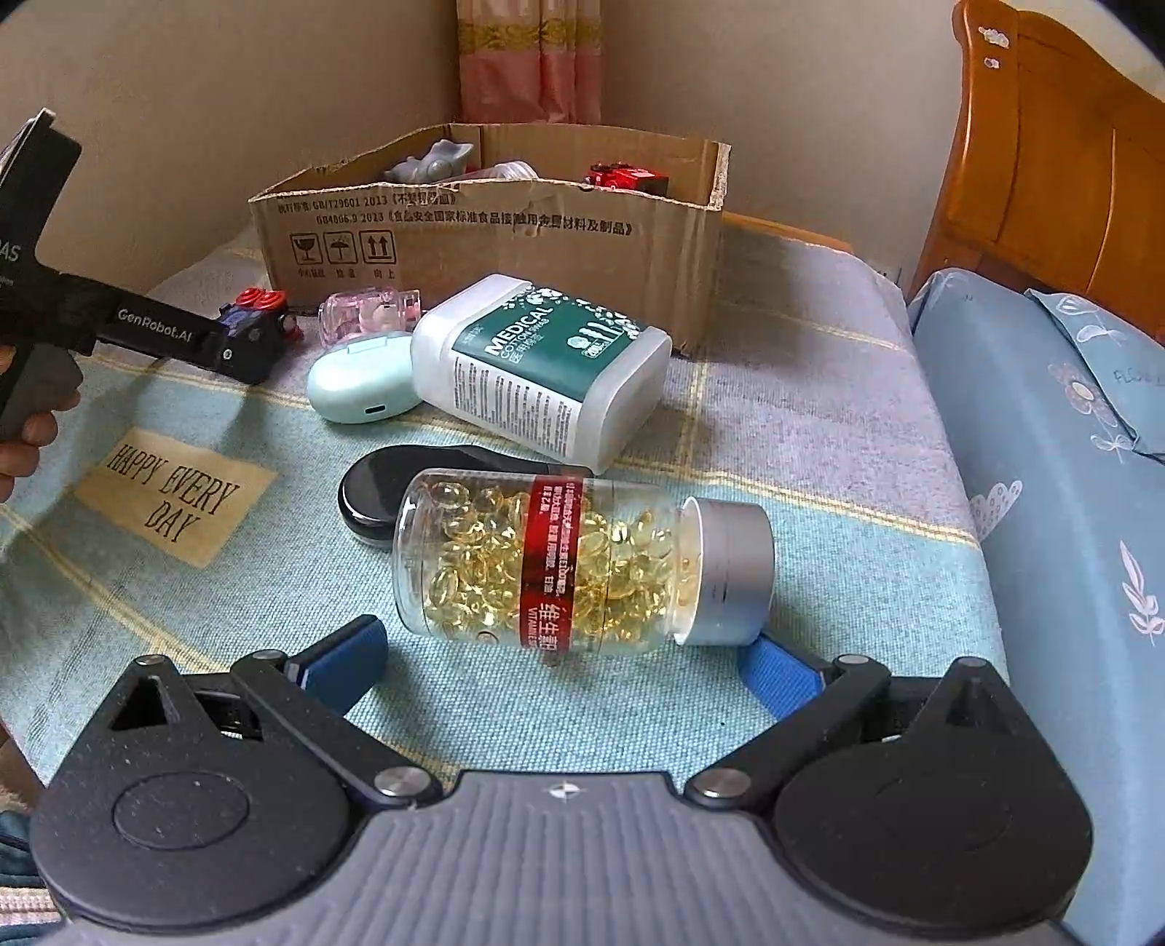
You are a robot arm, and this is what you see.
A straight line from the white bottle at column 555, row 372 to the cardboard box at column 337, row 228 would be 6.5 inches long.
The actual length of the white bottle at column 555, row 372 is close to 3.7 inches.
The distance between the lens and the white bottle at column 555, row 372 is 6.9 inches.
